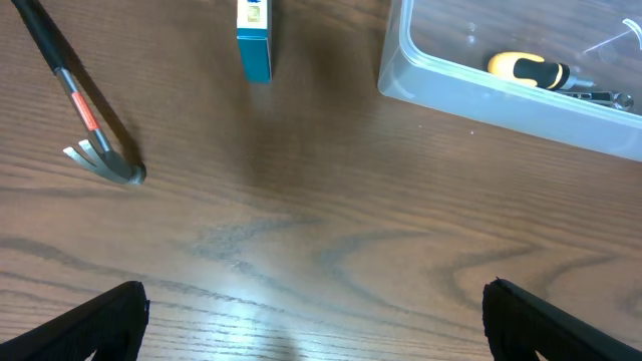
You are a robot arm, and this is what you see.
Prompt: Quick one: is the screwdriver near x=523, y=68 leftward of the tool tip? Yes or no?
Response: no

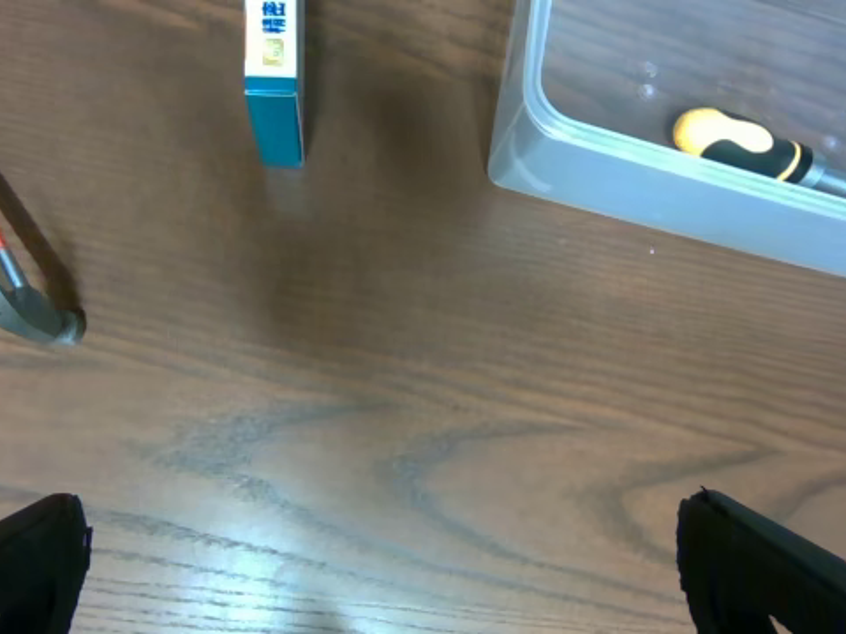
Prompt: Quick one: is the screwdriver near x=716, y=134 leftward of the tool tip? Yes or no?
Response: no

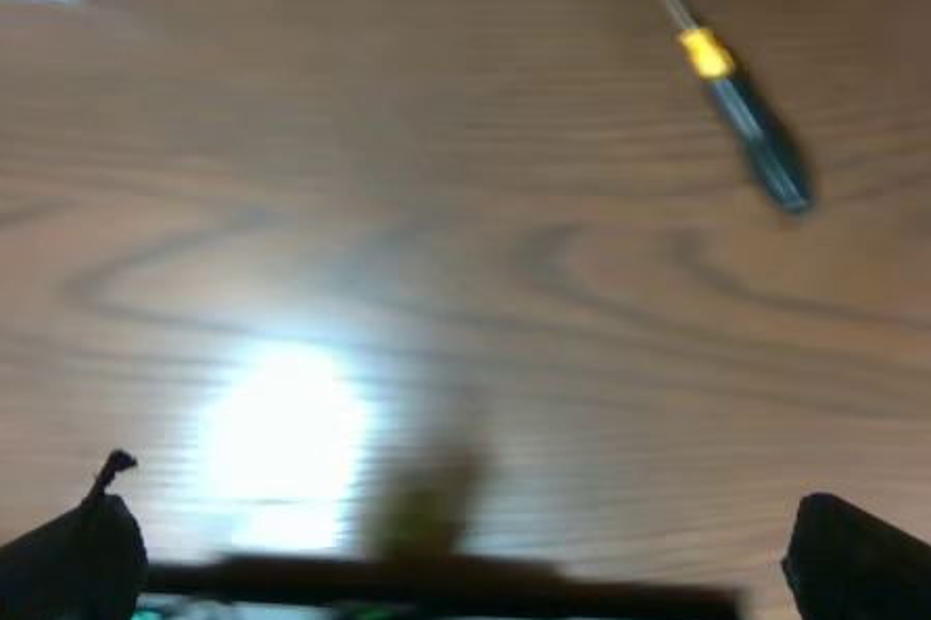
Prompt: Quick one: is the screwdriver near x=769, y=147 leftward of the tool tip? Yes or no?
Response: no

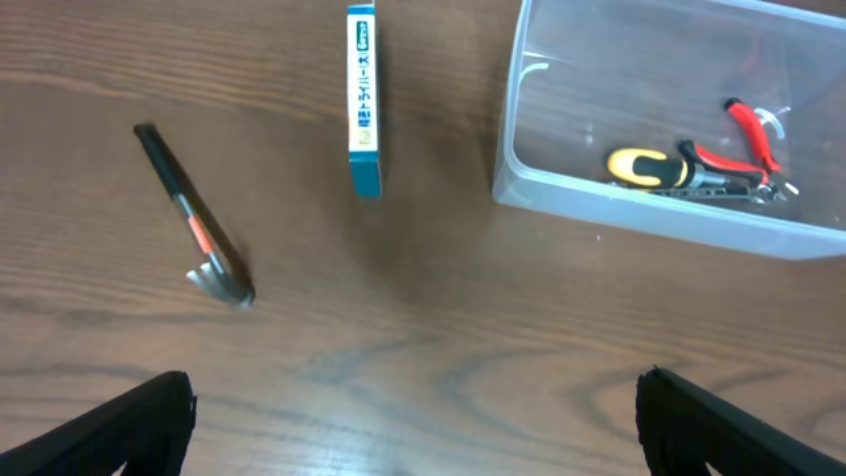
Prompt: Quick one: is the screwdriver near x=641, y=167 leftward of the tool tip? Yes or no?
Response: no

